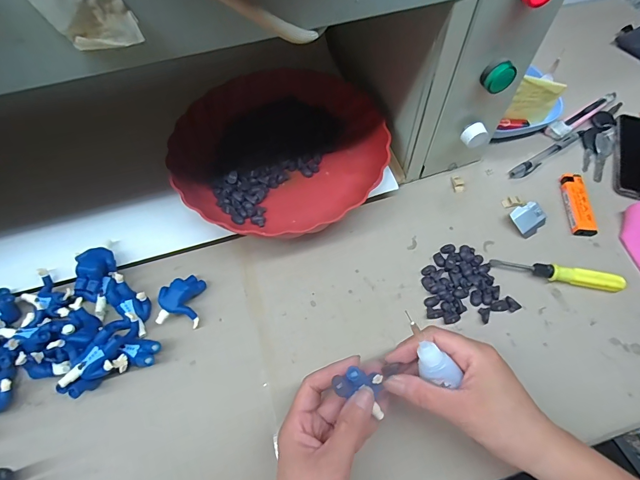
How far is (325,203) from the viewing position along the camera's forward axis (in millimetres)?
424

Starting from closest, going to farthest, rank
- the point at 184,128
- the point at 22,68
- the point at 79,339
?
the point at 22,68
the point at 79,339
the point at 184,128

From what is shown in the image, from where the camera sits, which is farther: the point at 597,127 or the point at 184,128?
the point at 597,127

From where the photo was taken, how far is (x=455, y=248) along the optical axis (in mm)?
409

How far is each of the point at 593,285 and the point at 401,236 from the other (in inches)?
7.90

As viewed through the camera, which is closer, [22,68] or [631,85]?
[22,68]

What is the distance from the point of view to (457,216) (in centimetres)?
43.0

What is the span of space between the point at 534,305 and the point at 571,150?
236 mm

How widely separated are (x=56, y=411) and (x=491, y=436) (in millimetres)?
379

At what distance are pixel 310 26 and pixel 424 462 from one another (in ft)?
1.158

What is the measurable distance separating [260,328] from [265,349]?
0.073 ft

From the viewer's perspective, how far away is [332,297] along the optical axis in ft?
1.269

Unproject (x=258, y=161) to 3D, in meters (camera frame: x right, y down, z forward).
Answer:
(-0.075, -0.097, 0.443)

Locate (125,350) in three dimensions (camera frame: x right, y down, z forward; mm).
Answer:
(-186, 106, 346)

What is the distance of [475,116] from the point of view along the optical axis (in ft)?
1.296

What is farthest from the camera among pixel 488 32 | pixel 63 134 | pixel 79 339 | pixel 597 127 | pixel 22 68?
pixel 63 134

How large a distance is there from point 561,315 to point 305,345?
26.1 centimetres

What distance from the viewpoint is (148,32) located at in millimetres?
222

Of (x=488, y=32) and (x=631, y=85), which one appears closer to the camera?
(x=488, y=32)

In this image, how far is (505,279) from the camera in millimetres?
384

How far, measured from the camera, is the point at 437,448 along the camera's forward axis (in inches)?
12.15

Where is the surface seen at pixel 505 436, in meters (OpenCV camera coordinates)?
(0.135, 0.142, 0.263)

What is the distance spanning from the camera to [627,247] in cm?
40.5
